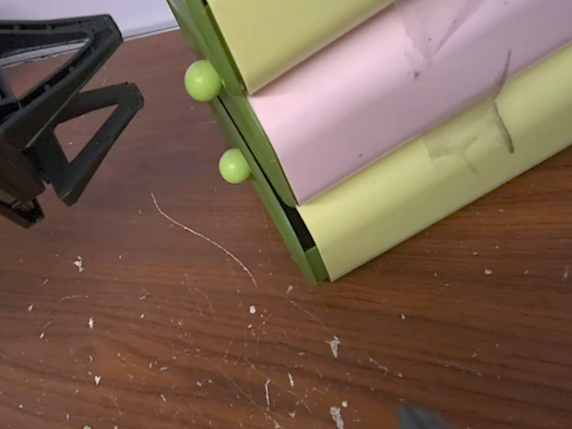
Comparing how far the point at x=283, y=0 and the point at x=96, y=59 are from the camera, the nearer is the point at x=283, y=0.
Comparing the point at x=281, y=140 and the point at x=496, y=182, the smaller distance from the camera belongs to the point at x=281, y=140.
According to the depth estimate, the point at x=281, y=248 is 369 mm from the camera.
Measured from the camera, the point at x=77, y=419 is 322 mm away.
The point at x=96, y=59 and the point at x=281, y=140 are 112 mm apart.
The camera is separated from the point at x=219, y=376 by 321 mm.
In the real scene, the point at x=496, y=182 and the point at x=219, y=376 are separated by 198 mm, point to point.
